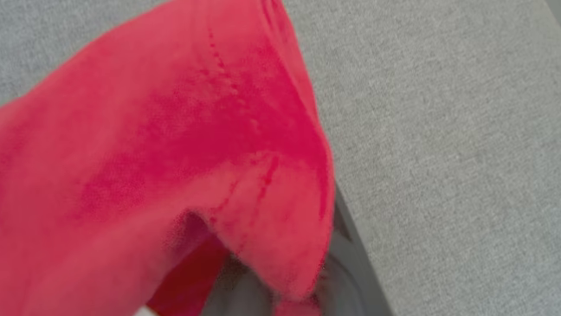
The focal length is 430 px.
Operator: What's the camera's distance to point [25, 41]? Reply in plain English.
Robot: Maybe 19.3 centimetres.
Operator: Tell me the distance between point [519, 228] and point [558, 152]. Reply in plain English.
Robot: ~4.7 centimetres
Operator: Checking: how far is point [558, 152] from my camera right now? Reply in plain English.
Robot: Its depth is about 21.2 centimetres.
